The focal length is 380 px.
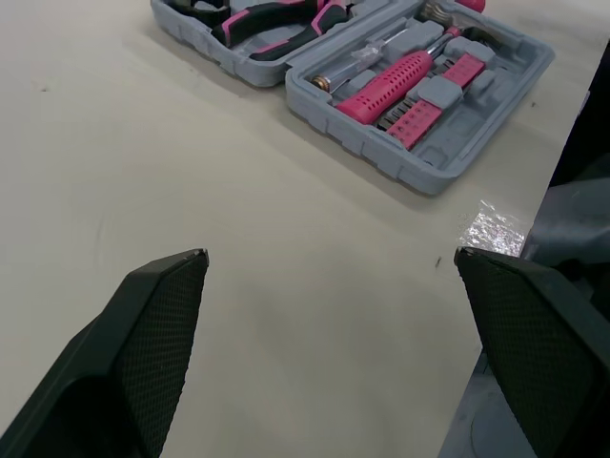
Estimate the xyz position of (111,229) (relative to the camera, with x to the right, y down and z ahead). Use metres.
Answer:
(-0.093, -0.001, 0.178)

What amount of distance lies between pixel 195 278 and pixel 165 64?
0.21 meters

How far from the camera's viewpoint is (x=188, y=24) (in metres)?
0.24

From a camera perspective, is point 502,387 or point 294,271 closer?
point 502,387

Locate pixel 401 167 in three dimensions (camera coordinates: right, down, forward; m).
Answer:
(0.052, -0.034, 0.201)

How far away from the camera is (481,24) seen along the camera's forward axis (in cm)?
30.1

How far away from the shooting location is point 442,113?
0.23 metres

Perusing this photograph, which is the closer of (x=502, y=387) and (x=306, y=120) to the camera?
(x=502, y=387)

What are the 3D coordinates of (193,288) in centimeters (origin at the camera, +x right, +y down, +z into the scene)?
(-2.7, 1.4, 9.2)

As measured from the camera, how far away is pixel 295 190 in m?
0.21

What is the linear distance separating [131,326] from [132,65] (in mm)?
244

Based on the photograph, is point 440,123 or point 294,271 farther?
point 440,123

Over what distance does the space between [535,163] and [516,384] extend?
0.700 ft

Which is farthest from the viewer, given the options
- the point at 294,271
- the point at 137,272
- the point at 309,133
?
the point at 309,133

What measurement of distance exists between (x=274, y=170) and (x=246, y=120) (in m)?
0.04

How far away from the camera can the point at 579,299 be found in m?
0.07

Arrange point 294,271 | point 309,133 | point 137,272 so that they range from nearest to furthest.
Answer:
point 137,272, point 294,271, point 309,133

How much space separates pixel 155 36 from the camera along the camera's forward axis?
27.0 cm

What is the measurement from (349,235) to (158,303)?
0.436 feet

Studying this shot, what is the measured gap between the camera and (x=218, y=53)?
0.24 m

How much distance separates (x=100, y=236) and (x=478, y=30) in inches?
12.12

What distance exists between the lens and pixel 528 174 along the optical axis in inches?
9.30

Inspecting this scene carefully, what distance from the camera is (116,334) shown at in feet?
0.20
